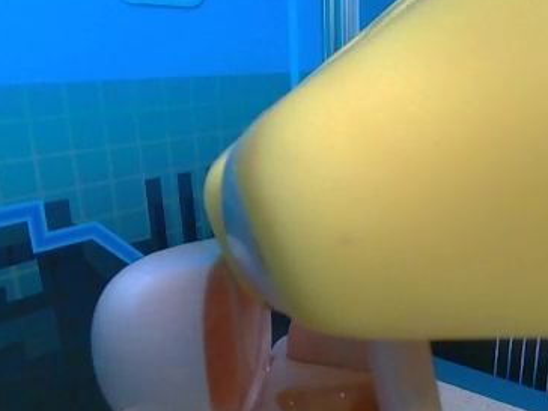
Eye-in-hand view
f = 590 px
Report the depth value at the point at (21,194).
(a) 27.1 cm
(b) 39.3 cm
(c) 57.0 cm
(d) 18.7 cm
(c) 57.0 cm
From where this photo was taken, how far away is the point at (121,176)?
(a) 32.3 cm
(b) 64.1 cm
(b) 64.1 cm
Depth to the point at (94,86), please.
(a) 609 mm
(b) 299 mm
(a) 609 mm
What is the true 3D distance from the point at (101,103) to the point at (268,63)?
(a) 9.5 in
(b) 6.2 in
(a) 9.5 in
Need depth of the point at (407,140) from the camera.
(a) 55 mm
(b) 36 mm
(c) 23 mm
(b) 36 mm
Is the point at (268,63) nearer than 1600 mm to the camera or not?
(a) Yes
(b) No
(a) Yes
